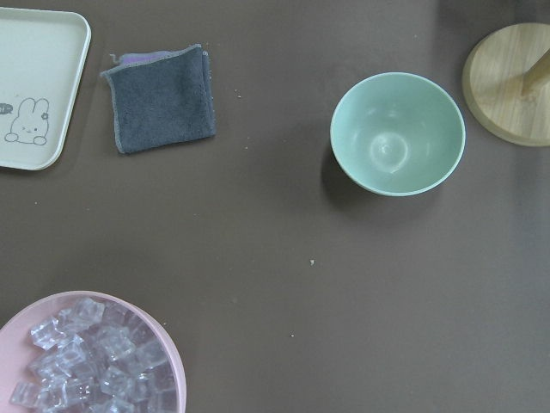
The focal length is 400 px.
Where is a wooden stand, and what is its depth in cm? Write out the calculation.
Location: (507, 69)
Edges: (506, 27), (506, 139)
Span in pixels = 139 - 27 = 112 px
Physical span ≈ 13.5 cm
Distance = focal length · physical span / span in pixels = 400 · 13.5 / 112 = 48.2 cm
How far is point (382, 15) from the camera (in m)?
0.495
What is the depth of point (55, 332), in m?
0.397
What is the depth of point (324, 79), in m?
0.486
